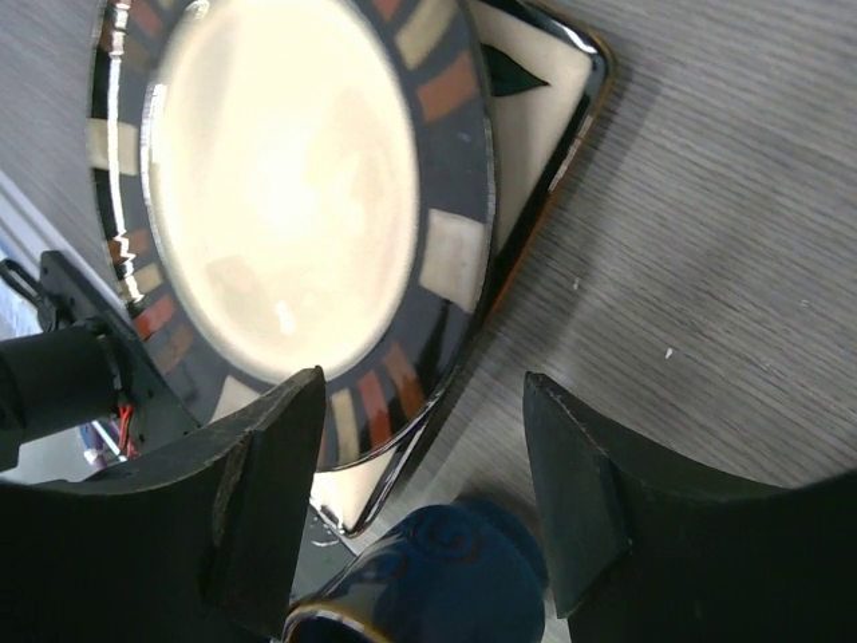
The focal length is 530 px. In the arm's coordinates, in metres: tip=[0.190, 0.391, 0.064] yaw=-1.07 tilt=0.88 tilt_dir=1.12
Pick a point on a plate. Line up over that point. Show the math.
Plate: pixel (292, 154)
Where the gripper would land: (447, 372)
Gap right in the image: about -0.081 m
Gap up in the image: about 0.071 m
Image right, in the arm's axes = (cos(yaw), sin(yaw)) = (cos(-1.07), sin(-1.07)) = (0.480, -0.877)
Image up, in the arm's axes = (-sin(yaw), cos(yaw)) = (0.877, 0.480)
Move = gap right * image right + gap up * image up = -0.081 * (0.480, -0.877) + 0.071 * (0.877, 0.480) = (0.023, 0.105) m
New position = tip + move = (0.190, 0.391) + (0.023, 0.105) = (0.213, 0.496) m
Length of the move = sqrt(0.023^2 + 0.105^2) = 0.107 m
Lined up before the move (within 0.02 m)? 0.107 >= 0.02, so no
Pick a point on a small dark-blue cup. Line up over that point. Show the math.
Small dark-blue cup: pixel (457, 575)
Where the gripper would land: (447, 372)
Gap right in the image: about 0.007 m
Gap up in the image: about -0.065 m
Image right, in the arm's axes = (cos(yaw), sin(yaw)) = (cos(-1.07), sin(-1.07)) = (0.480, -0.877)
Image up, in the arm's axes = (-sin(yaw), cos(yaw)) = (0.877, 0.480)
Move = gap right * image right + gap up * image up = 0.007 * (0.480, -0.877) + (-0.065) * (0.877, 0.480) = (-0.054, -0.037) m
New position = tip + move = (0.190, 0.391) + (-0.054, -0.037) = (0.136, 0.354) m
Length of the move = sqrt((-0.054)^2 + (-0.037)^2) = 0.065 m
Lined up before the move (within 0.02 m)? 0.065 >= 0.02, so no
